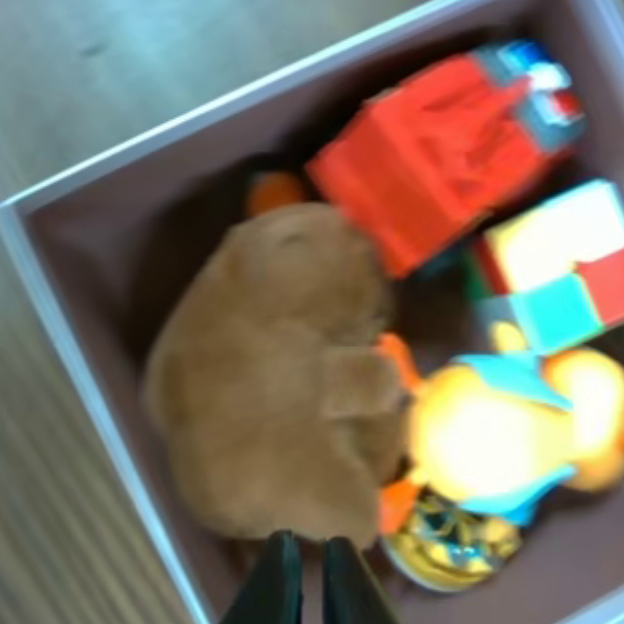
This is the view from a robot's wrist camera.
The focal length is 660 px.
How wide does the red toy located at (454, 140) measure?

That'd be about 4.7 centimetres.

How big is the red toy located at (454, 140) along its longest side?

I make the red toy located at (454, 140) about 8.5 centimetres.

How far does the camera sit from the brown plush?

Close to 20.4 centimetres.

